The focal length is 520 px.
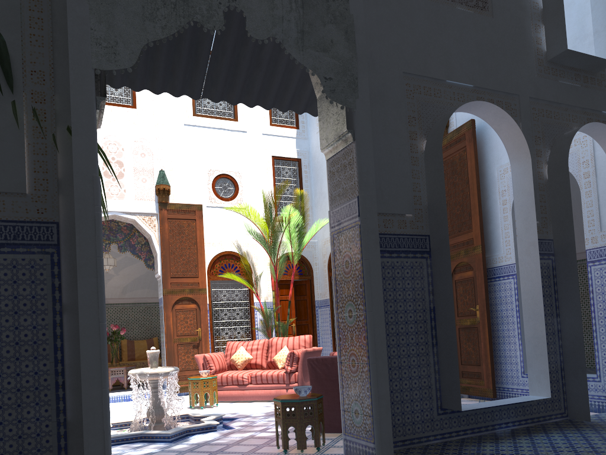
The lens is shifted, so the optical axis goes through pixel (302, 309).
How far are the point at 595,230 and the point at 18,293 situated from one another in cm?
367

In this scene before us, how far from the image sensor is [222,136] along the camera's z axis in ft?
23.8

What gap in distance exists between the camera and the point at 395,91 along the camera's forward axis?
9.10 ft

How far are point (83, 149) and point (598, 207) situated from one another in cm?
345

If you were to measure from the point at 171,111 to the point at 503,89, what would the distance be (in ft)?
16.5

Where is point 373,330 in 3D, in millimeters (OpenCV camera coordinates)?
(308, 94, 2274)

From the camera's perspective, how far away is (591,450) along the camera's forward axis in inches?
93.6

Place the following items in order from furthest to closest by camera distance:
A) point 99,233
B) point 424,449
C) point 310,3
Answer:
point 424,449 > point 310,3 > point 99,233

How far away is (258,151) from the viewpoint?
7.46 meters

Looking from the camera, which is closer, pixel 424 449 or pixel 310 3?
pixel 310 3

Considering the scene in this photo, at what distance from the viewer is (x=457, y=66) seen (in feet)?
9.76

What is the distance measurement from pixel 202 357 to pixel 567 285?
3997mm

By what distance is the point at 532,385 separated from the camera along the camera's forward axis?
9.90ft

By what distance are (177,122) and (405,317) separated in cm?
545

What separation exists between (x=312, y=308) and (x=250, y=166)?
223cm

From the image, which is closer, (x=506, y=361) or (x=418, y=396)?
(x=418, y=396)

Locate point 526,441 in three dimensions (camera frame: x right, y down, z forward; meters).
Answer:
(1.14, 0.67, 2.63)

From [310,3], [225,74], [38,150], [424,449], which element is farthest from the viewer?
[225,74]

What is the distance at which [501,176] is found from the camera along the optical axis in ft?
14.7

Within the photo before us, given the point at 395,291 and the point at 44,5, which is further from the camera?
the point at 395,291

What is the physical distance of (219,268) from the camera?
7.11m

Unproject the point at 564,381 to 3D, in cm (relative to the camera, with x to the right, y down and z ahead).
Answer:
(160, 44, 318)

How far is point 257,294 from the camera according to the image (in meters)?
6.60
